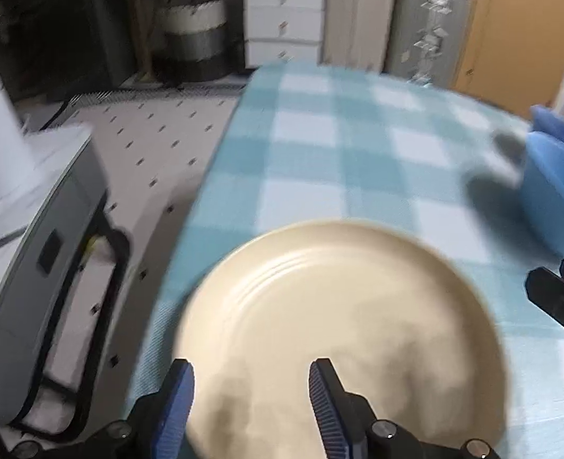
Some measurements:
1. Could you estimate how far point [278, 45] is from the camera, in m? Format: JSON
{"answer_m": 1.38}
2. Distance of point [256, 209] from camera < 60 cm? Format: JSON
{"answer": true}
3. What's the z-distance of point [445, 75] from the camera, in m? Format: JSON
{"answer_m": 1.34}
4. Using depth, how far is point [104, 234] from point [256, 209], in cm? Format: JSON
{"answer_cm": 54}
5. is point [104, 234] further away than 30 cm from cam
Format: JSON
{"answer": true}
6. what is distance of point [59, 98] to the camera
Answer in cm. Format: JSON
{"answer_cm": 152}
